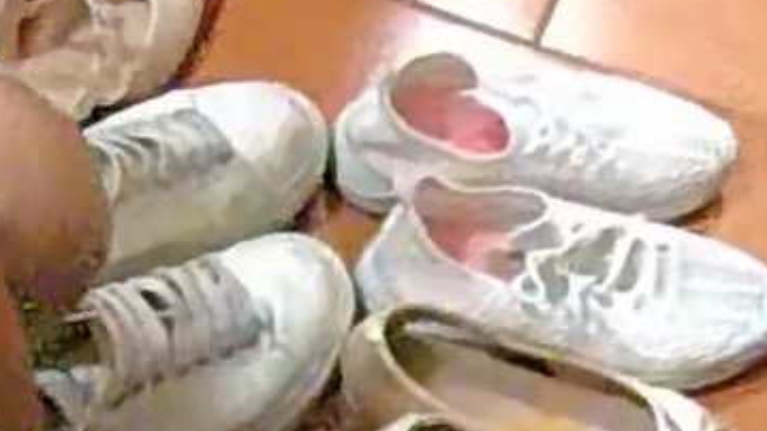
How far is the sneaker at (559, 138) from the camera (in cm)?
86.7
